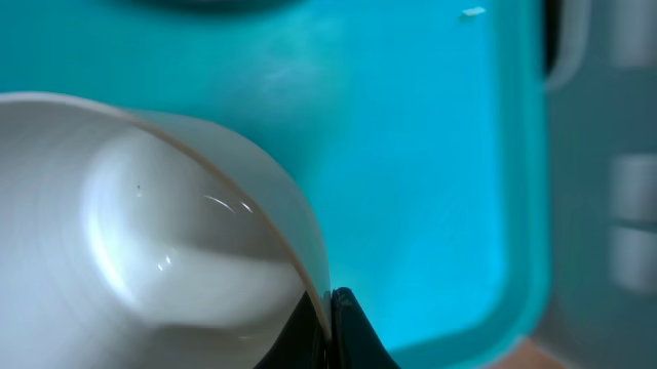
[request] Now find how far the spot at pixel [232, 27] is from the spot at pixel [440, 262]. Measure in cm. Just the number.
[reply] 15.7
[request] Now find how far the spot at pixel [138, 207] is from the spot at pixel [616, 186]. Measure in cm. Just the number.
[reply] 20.8
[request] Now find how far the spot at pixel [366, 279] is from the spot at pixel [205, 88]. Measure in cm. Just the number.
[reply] 12.2
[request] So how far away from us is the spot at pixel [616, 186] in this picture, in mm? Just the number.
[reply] 144
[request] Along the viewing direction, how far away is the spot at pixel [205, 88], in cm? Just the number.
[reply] 14.7
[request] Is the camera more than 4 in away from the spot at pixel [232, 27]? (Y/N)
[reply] Y
